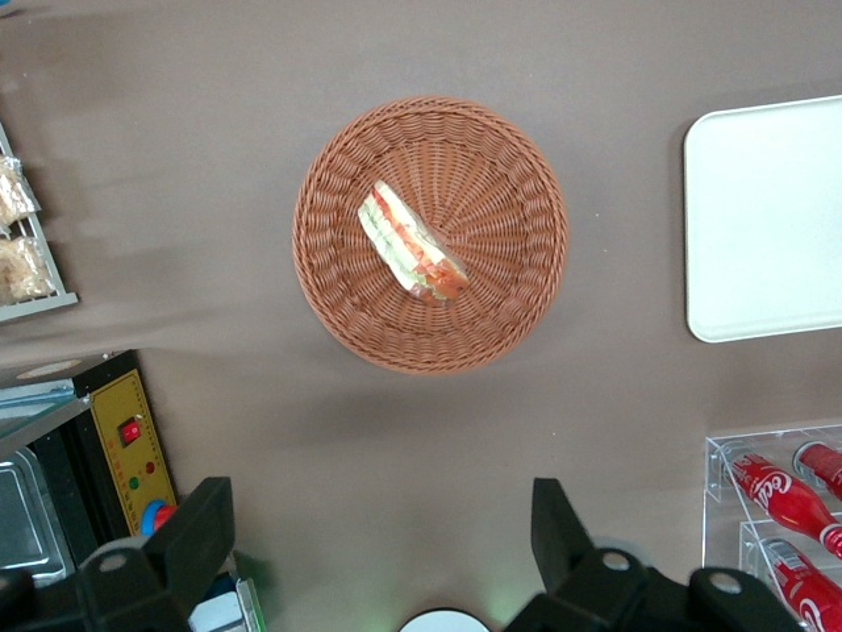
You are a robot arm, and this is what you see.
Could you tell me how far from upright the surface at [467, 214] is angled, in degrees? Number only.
89

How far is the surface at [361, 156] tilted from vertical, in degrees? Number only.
36

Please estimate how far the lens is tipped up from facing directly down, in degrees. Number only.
11

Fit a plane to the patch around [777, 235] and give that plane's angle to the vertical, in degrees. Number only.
90

